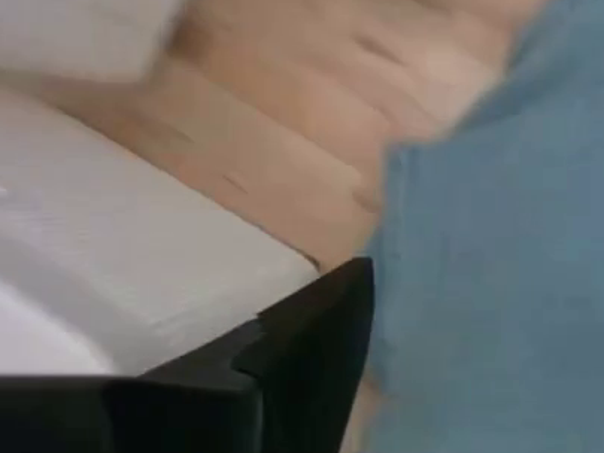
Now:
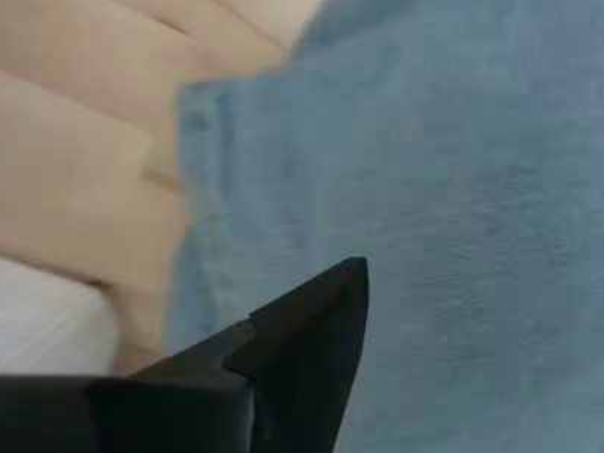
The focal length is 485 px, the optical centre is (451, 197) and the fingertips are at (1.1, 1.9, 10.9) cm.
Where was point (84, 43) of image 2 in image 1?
[337, 118]
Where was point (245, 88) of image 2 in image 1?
[425, 148]
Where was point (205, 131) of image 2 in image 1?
[397, 171]
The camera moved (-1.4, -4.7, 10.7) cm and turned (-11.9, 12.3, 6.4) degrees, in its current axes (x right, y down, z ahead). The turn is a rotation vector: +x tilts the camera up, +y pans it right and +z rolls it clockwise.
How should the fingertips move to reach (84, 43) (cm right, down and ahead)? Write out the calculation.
Match in image 1: (337, 118)
Lens distortion: small
Without the rotation = (337, 118) rotated by (11.9, -12.3, -6.4) degrees = (193, 20)
Shift in x = 193 - 84 = 109 px
Pixels from centre = 193 - 451 = -258 px
Depth = (focal length × move right - pixels from centre × move ahead) / shift = (485 × (-1.4) - (-258) × 10.7) / 109 = (-679 - (-2760.6)) / 109 = 2081.6 / 109 = 19.1 cm
Right of the camera ≈ -14.7 cm
Down from the camera ≈ -6.1 cm
From the fingertips = (right, down, depth) - fingertips = (-14.7, -6.1, 19.1) - (1.1, 1.9, 10.9) = (-15.8, -8.0, 8.2) cm
Between the fingers? no
